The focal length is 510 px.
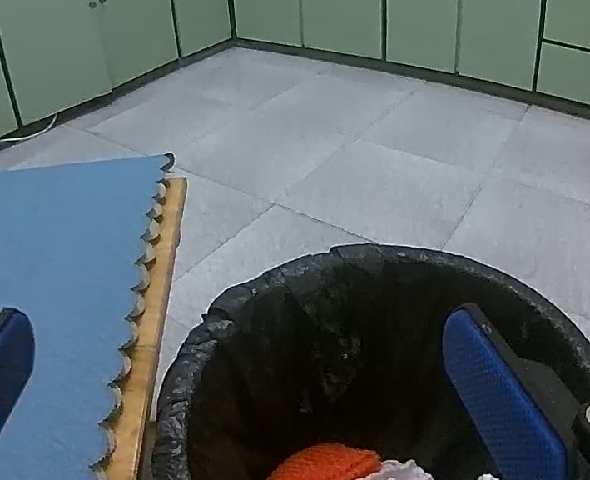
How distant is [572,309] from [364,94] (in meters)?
1.357

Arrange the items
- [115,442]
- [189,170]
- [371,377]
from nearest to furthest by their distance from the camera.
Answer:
[115,442] → [371,377] → [189,170]

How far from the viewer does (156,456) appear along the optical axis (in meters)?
0.303

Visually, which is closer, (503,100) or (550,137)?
(550,137)

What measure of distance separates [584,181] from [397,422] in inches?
53.19

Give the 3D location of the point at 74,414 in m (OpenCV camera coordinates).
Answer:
(-0.162, 0.138, 0.349)

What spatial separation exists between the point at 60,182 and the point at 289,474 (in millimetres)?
454

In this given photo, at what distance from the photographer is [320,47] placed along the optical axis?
2.471 metres

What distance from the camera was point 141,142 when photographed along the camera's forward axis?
184.5cm

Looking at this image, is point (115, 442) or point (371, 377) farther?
point (371, 377)

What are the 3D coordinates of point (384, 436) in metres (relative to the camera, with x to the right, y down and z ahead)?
(0.100, 0.217, 0.529)

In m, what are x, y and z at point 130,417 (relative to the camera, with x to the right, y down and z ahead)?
(-0.122, 0.140, 0.364)

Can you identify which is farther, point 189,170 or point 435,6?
point 435,6

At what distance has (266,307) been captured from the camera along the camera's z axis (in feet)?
1.337

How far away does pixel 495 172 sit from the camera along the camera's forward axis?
1.577 meters

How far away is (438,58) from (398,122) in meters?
0.500

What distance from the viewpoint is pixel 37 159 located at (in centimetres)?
176.3

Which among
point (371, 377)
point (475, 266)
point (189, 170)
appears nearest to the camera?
point (475, 266)

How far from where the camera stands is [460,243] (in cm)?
131.3

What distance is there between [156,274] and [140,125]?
64.01 inches

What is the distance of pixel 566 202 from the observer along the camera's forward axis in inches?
56.12

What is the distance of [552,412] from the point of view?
86 mm

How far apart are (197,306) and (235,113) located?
107.1cm
